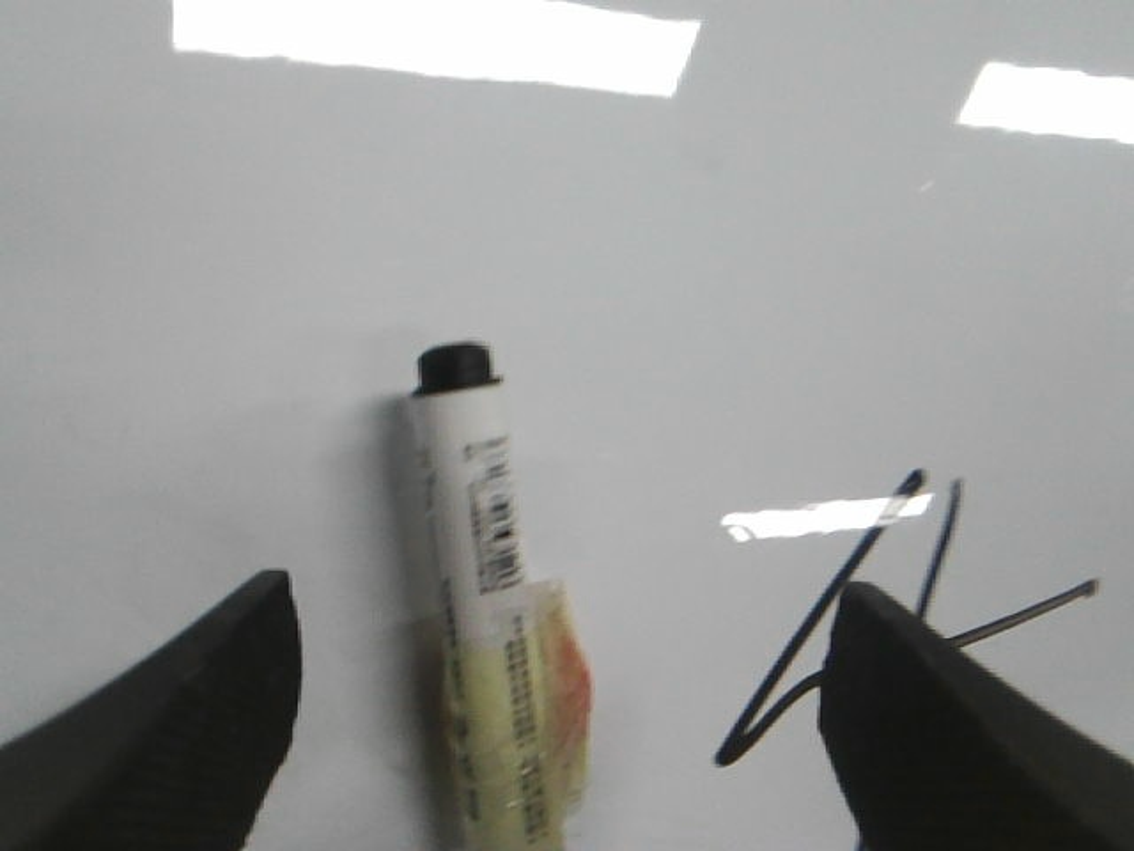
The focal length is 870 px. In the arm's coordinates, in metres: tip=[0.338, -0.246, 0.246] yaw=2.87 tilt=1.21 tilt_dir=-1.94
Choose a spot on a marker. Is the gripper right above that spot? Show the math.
Marker: at (488, 587)
Spot straight below the gripper: (466, 812)
Error right in the picture ≈ -0.006 m (as if seen from straight overhead; perspective puts the point's pixel right of the landing spot)
Error up in the picture ≈ 0.024 m
Picture right, in the arm's axes = (cos(yaw), sin(yaw)) = (cos(2.87), sin(2.87)) = (-0.963, 0.268)
Picture up, in the arm's axes = (-sin(yaw), cos(yaw)) = (-0.268, -0.963)
Move = error right × picture right + error up × picture up = -0.006 × (-0.963, 0.268) + 0.024 × (-0.268, -0.963) = (-0.001, -0.025) m
Target = tip + move = (0.338, -0.246) + (-0.001, -0.025) = (0.337, -0.271) m
Distance to move = √((-0.001)² + (-0.025)²) = 0.025 m
Lined up (within 0.02 m)? 0.025 ≥ 0.02, so no
